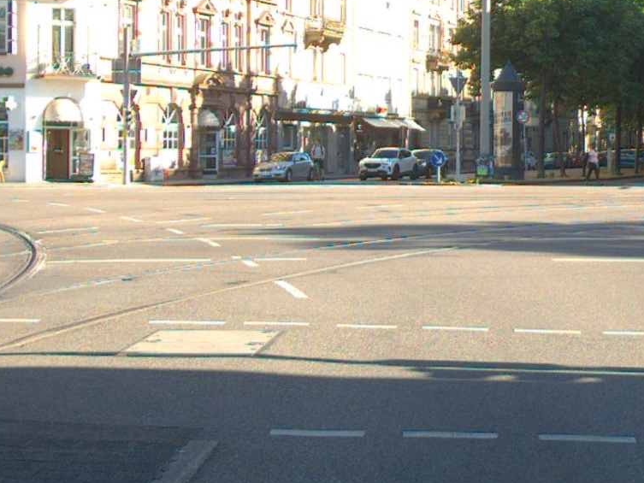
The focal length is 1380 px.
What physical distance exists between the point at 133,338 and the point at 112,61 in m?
52.4

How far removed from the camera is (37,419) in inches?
289

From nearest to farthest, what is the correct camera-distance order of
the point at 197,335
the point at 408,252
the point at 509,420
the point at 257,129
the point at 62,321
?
1. the point at 509,420
2. the point at 197,335
3. the point at 62,321
4. the point at 408,252
5. the point at 257,129

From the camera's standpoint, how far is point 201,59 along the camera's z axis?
227 feet

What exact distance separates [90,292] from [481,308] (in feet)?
12.2

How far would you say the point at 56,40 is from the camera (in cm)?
5947

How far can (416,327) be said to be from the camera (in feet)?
35.1

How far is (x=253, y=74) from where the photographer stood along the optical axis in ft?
243

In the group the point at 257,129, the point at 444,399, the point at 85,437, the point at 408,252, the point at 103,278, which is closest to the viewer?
the point at 85,437

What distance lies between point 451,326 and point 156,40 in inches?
2180

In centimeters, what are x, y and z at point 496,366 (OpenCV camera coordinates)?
(114, 78, 903)

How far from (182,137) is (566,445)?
6212 cm

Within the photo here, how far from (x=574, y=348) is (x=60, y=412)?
381 cm

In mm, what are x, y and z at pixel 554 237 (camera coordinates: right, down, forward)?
(3326, -43, 19628)

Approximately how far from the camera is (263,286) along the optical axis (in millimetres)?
13562

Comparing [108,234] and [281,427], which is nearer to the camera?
[281,427]

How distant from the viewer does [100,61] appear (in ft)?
197

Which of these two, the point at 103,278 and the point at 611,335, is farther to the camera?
the point at 103,278

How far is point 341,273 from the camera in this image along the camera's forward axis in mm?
14808

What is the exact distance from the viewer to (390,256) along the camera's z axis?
1677 centimetres

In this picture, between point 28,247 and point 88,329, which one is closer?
point 88,329

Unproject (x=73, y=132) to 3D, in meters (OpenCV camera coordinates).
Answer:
(-10.50, -4.48, 60.35)

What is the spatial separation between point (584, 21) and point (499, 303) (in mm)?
56772
